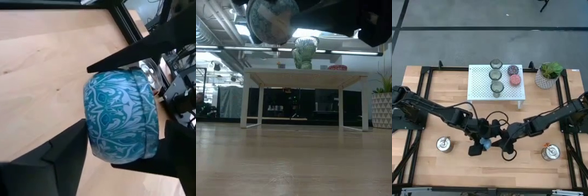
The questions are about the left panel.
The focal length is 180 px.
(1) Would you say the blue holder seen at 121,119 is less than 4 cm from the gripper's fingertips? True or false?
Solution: True
